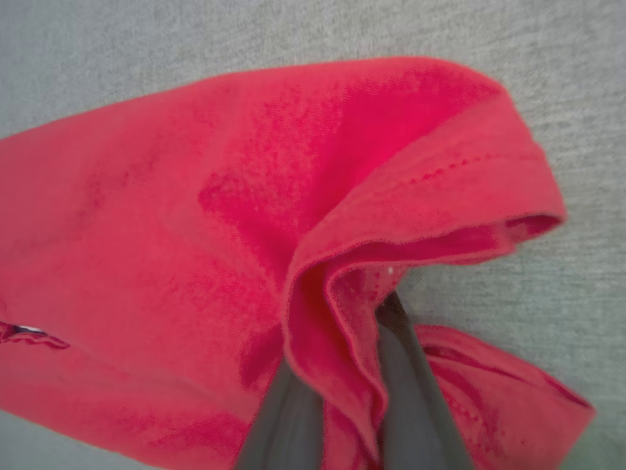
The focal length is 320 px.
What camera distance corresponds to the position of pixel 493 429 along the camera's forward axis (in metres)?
0.078

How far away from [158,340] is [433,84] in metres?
0.125

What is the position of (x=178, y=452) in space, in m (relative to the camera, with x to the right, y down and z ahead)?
(-0.051, 0.083, 0.125)

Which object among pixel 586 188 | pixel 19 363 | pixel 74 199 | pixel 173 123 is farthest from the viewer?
pixel 19 363

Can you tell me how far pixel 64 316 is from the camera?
0.492ft

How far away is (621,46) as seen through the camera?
0.067 m

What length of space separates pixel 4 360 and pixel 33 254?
65mm

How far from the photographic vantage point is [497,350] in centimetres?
7.9

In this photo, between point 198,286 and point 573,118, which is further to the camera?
point 198,286

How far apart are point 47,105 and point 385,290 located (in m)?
0.196

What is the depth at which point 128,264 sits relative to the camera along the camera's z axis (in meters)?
0.134

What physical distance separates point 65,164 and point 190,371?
0.352 ft

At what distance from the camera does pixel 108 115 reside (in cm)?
13.6

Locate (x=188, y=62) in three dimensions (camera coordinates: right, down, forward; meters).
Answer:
(-0.048, -0.067, 0.126)

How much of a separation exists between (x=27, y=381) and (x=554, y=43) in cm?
26.3

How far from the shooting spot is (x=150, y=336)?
12.5 cm

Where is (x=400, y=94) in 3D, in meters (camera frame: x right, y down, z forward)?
(0.023, -0.037, 0.082)

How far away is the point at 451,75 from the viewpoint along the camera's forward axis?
0.250 ft

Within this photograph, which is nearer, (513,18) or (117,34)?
(513,18)

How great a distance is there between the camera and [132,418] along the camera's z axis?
137mm

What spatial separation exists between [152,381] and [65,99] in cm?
14.0

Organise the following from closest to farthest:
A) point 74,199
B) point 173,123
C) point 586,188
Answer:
point 586,188
point 173,123
point 74,199

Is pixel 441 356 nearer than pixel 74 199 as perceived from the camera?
Yes
